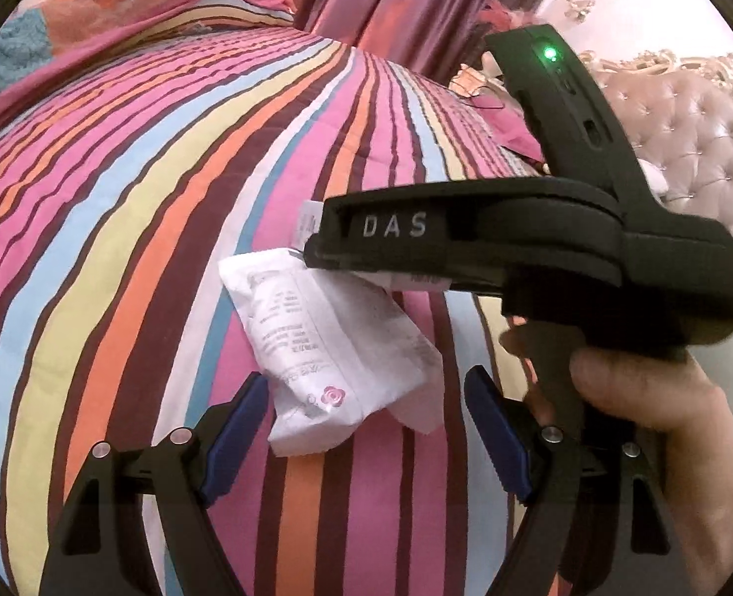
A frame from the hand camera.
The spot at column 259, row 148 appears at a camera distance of 228 millimetres.
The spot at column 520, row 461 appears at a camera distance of 63 millimetres.
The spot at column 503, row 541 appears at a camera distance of 122 millimetres.
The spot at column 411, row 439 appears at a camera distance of 142 millimetres.
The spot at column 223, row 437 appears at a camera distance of 72 millimetres.
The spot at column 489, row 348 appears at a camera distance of 204 millimetres.
